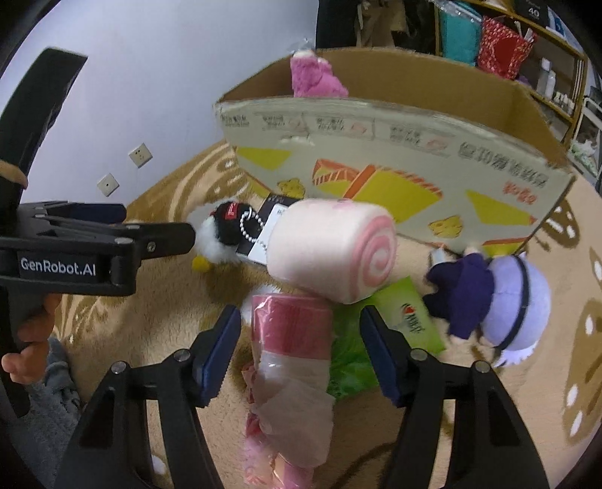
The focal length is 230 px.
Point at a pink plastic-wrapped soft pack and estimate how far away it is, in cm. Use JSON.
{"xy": [289, 421], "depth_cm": 8.2}
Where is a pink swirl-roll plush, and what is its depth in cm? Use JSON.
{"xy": [333, 250], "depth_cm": 10.7}
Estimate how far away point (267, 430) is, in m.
0.079
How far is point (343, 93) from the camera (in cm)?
18.6
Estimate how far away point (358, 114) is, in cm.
10.1
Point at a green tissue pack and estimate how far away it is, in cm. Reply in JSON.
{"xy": [400, 304], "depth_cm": 12.4}
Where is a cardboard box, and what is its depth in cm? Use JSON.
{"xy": [465, 165], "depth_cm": 9.3}
